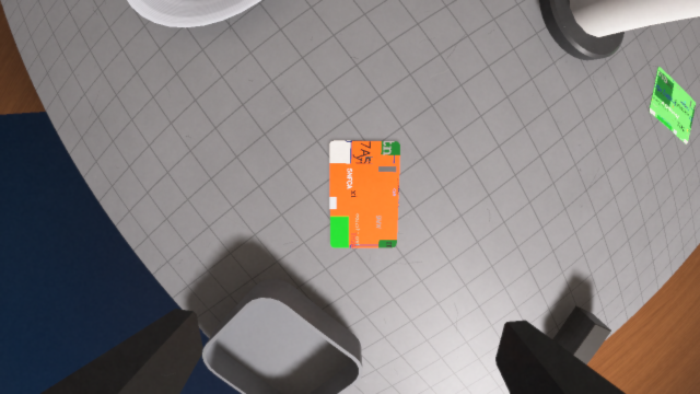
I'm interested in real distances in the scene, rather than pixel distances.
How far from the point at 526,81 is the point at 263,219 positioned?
0.246m

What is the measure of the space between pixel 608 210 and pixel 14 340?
0.752 metres

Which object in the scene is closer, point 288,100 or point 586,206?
point 288,100

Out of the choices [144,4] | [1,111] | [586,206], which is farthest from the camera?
[1,111]

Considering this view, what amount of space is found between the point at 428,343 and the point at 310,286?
12.6cm

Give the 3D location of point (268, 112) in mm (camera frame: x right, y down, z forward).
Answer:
(-63, -65, 256)

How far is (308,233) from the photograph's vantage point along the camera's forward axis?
10.96 inches

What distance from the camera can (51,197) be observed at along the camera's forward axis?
50.5 cm

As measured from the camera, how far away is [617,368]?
1.195 meters

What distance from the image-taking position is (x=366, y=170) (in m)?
0.266

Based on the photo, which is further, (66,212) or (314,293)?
(66,212)

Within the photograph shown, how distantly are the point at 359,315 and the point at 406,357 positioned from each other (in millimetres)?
68

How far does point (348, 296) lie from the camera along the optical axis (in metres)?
0.291

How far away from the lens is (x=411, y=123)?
25.9cm

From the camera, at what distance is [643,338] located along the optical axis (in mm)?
1163

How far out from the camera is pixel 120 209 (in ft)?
0.894

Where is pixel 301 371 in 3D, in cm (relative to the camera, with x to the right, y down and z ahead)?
(-4.7, 17.0, 30.7)
